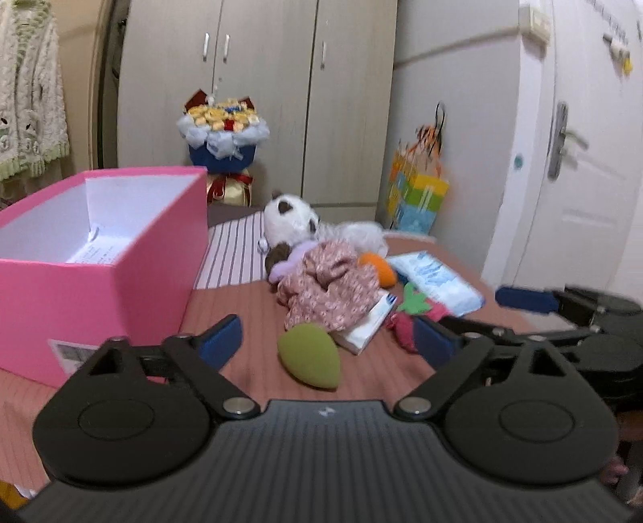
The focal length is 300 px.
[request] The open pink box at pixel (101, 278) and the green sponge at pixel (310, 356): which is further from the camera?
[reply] green sponge
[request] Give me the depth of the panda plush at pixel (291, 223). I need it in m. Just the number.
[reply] 0.374
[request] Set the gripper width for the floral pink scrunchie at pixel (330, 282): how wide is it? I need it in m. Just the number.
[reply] 0.090
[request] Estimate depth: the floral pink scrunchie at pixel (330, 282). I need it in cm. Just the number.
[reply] 26.6
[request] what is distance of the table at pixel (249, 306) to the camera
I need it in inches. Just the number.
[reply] 11.5
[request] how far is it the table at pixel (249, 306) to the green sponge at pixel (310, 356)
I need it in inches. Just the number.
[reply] 4.4
